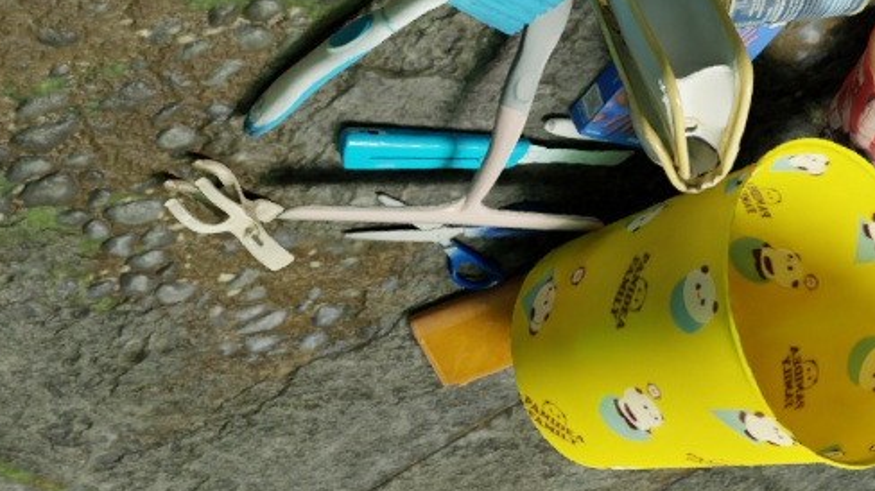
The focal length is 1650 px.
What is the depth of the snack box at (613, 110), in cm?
117.0
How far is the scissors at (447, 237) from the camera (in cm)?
124.9
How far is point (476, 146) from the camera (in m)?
1.168
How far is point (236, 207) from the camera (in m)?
1.085
